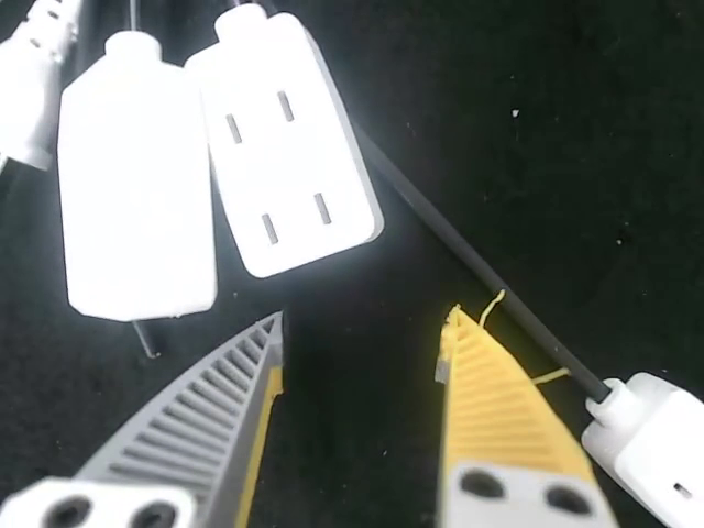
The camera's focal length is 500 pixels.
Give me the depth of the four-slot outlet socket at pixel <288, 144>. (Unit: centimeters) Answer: Around 10.3cm.
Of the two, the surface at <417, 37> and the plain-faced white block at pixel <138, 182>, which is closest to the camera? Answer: The plain-faced white block at pixel <138, 182>.
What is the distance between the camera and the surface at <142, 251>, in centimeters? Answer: Around 10.1cm.
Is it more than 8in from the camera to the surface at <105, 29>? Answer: No.
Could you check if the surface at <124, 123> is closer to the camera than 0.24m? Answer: Yes.
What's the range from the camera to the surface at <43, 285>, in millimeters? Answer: Around 127mm.
